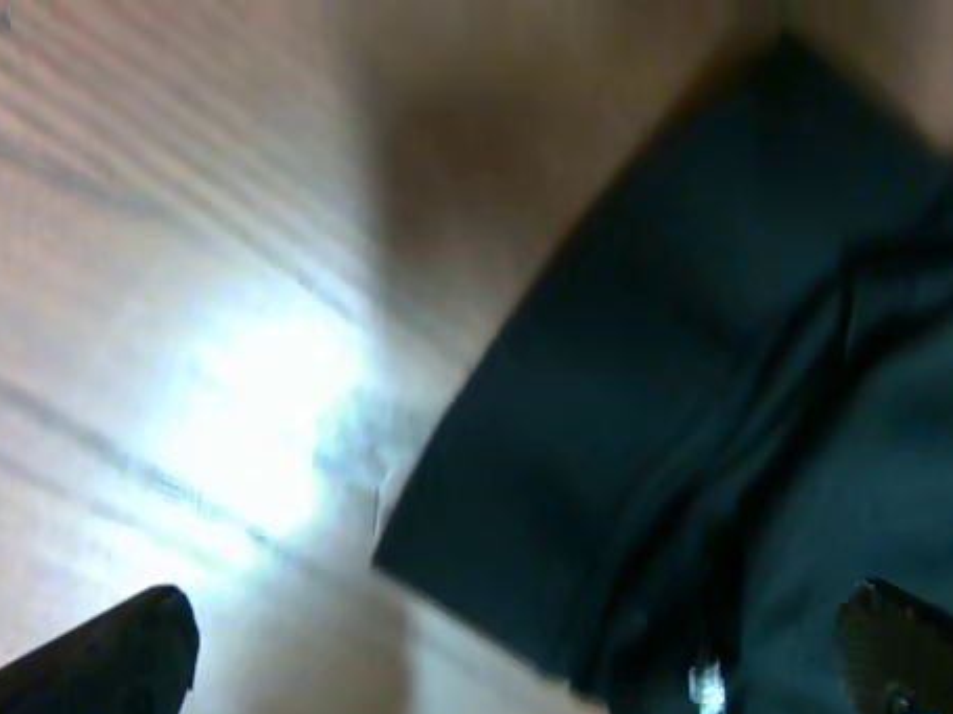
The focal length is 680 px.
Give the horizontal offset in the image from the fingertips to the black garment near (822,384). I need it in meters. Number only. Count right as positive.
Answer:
0.087
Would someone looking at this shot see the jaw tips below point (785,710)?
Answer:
no
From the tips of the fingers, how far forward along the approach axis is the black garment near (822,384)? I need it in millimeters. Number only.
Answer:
102
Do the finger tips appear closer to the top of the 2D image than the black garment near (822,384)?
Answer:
no
